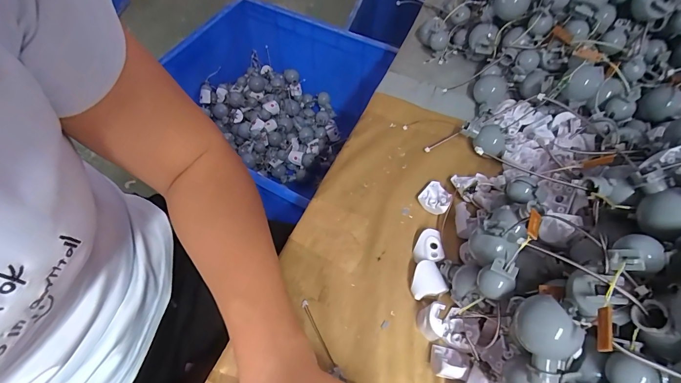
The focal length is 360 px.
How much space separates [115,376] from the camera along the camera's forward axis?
1.053ft

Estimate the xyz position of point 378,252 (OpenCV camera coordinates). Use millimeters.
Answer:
(36, 58, 345)

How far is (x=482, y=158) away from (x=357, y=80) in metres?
0.543

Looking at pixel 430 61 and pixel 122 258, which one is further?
pixel 430 61

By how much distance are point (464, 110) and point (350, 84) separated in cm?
50.0

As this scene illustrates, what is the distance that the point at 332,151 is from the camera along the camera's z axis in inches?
33.50

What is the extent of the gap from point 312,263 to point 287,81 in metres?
0.711

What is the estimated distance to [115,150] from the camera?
0.253 metres

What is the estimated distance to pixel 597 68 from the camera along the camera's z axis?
401 millimetres

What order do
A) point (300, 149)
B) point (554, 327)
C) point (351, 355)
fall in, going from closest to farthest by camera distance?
point (554, 327), point (351, 355), point (300, 149)

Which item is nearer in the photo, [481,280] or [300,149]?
[481,280]

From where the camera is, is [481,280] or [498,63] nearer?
[481,280]

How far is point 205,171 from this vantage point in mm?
290

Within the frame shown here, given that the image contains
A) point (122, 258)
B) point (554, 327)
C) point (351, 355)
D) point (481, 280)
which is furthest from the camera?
point (122, 258)

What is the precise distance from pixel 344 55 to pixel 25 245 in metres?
0.788

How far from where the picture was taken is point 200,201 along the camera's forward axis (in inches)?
10.92

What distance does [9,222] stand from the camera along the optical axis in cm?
18.1

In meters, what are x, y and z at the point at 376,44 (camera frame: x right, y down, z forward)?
(0.081, -0.325, 0.796)

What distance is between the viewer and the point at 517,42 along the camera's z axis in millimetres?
452

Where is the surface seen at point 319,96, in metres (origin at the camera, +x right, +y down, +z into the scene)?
(-0.054, -0.248, 0.937)

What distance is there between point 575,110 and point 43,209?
488 mm

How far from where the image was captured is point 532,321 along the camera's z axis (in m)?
0.218

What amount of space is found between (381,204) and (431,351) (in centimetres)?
14.6
